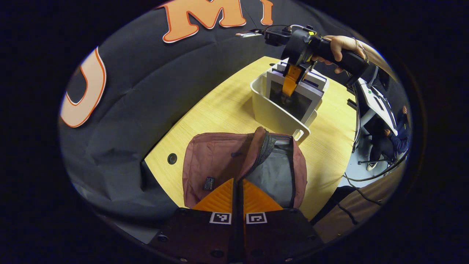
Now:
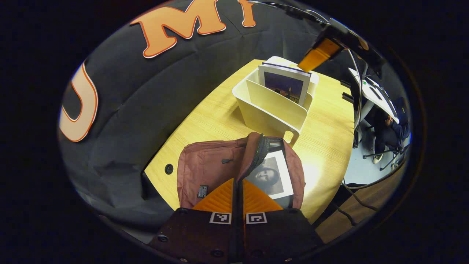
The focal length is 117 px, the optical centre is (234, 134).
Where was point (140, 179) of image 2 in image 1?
[140, 169]
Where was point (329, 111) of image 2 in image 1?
[333, 115]
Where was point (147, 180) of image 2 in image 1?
[146, 169]
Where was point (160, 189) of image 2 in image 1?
[161, 180]
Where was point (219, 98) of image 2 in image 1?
[229, 91]
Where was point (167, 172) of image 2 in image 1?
[170, 162]
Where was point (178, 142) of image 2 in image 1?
[184, 131]
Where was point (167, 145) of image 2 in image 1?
[172, 133]
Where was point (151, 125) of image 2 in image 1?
[158, 113]
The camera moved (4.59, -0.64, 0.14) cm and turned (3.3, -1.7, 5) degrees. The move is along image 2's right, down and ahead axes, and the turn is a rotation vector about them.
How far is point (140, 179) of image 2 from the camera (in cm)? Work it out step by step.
In image 1: (140, 169)
Lens distortion: too large to triangulate
Estimated depth ≈ 38.6 cm
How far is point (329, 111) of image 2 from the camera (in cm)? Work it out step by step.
In image 1: (333, 115)
Lens distortion: too large to triangulate
Estimated depth ≈ 39.7 cm
